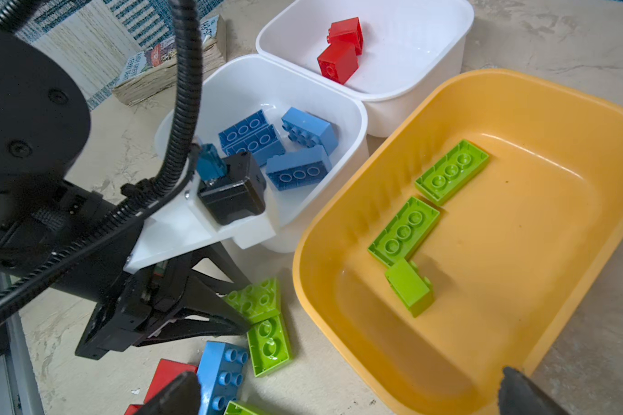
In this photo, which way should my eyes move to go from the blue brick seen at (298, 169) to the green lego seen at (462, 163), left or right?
right

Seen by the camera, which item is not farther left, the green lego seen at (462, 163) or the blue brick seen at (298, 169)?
the green lego

